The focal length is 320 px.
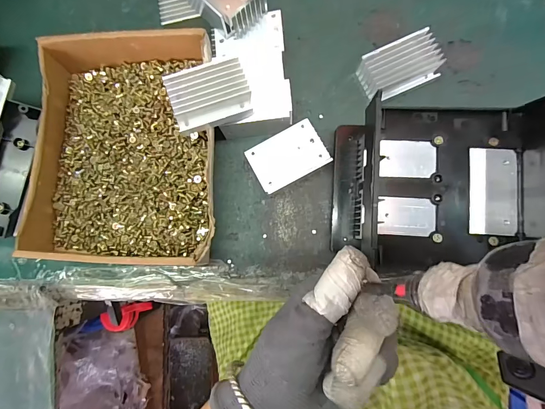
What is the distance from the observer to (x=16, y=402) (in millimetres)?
302

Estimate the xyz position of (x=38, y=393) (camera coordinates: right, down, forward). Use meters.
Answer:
(-0.235, 0.190, 0.296)

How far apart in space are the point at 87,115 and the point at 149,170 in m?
0.091

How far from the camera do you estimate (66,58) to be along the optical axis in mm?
316

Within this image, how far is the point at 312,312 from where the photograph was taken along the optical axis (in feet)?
0.633

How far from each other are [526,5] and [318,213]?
0.285 meters

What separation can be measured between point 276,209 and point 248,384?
164 mm

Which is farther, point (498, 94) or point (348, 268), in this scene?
point (498, 94)

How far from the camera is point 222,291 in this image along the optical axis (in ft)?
1.043

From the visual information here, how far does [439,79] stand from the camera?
0.337 m

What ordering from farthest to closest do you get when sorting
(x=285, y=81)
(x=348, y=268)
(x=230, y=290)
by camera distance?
(x=230, y=290)
(x=285, y=81)
(x=348, y=268)

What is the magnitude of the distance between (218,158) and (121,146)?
103 millimetres

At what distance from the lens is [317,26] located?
34.3 cm

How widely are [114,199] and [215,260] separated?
122 mm

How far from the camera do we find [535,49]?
34.1 cm

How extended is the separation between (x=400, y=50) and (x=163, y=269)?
0.307 meters

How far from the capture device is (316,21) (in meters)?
0.344

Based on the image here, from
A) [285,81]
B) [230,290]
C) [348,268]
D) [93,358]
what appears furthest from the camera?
[93,358]

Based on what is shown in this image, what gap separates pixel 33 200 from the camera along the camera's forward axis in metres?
0.280

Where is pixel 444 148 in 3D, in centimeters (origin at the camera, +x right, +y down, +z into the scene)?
(14.0, -4.6, 28.5)

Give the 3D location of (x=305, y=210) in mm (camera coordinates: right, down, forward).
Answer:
(31, 6, 323)

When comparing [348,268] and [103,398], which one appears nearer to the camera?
[348,268]

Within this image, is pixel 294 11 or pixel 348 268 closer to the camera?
pixel 348 268
